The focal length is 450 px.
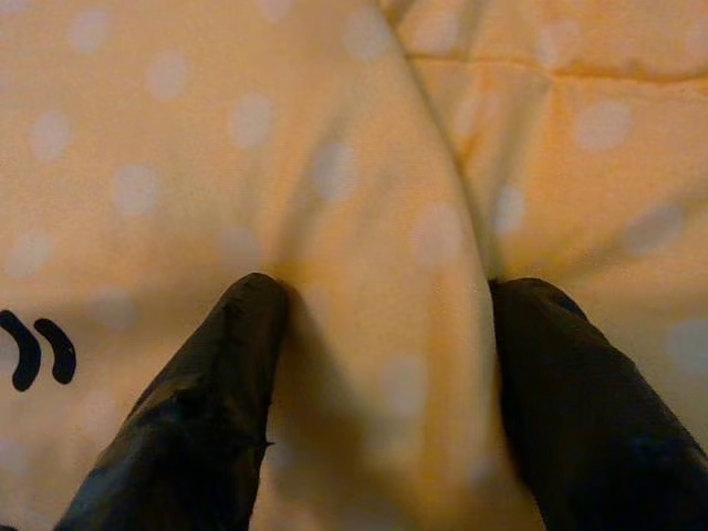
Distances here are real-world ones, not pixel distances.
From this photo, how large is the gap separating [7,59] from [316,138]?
86 mm

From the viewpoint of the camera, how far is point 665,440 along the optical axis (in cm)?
5.8

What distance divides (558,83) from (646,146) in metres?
0.021

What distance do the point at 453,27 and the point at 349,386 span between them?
0.079 metres

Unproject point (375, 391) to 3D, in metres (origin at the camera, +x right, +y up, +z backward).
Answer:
(0.004, -0.027, -0.093)

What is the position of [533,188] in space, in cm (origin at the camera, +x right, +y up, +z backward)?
(3.7, 1.5, -9.1)

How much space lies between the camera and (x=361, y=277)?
9.5cm

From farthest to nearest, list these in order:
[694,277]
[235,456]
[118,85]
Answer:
[118,85] → [694,277] → [235,456]

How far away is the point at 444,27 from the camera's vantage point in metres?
0.092

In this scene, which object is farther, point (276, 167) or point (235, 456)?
point (276, 167)

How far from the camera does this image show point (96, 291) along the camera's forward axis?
109 millimetres

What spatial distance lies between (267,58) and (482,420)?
88 millimetres

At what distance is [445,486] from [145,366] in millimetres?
76

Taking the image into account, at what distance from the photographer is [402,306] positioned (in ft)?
0.301

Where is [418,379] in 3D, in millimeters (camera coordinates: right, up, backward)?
(13, -24, -90)

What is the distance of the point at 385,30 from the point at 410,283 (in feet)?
0.174

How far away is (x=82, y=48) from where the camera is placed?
0.110m

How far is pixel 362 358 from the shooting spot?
0.094m

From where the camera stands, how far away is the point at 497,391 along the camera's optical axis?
3.32 inches

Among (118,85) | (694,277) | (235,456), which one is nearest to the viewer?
(235,456)

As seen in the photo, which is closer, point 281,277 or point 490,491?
point 490,491

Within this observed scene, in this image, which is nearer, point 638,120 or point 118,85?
point 638,120

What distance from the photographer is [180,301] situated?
107 mm
